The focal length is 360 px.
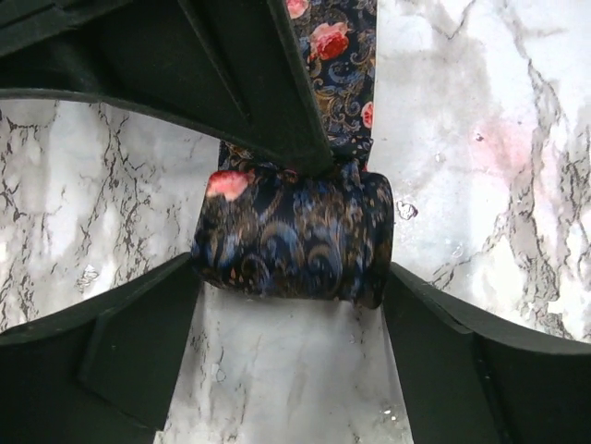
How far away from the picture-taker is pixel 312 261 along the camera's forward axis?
12.2 cm

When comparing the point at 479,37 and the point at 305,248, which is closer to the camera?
the point at 305,248

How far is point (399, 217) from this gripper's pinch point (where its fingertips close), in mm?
57

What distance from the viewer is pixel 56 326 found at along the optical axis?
0.076m

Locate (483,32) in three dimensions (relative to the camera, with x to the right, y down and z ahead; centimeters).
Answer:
(9.1, -9.5, 17.5)

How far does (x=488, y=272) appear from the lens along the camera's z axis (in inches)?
6.19

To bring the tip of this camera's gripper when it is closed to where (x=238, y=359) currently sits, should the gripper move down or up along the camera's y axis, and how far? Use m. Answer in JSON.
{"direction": "down", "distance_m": 0.036}

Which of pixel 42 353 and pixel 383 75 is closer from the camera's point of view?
pixel 42 353

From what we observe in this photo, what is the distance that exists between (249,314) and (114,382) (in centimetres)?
7.2

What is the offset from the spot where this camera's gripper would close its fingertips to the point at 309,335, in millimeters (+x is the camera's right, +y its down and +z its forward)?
(11, 27, 3)

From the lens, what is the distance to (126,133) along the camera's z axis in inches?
6.45

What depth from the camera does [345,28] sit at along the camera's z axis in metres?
0.156

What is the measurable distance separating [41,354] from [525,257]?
17.4 cm

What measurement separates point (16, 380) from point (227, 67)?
0.092 meters

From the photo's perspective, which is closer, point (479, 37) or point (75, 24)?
point (75, 24)

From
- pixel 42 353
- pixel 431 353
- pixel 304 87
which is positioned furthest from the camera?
pixel 304 87

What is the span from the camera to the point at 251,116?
0.122 m

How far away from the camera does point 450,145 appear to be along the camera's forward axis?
16.6 cm

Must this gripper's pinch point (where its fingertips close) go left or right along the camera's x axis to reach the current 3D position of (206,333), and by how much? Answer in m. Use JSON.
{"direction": "left", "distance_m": 0.032}

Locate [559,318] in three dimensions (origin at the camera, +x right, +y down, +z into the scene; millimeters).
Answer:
(113, 40, 155)

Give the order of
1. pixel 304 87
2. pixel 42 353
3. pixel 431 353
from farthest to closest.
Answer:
pixel 304 87, pixel 431 353, pixel 42 353

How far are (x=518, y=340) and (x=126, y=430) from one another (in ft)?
0.310

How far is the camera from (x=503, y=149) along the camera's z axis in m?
0.166

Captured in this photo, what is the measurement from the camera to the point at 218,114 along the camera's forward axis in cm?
12.1

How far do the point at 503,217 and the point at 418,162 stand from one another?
0.148 ft

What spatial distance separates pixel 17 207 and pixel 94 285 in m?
0.050

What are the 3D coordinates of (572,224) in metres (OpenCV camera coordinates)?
(0.124, -0.001, 0.161)
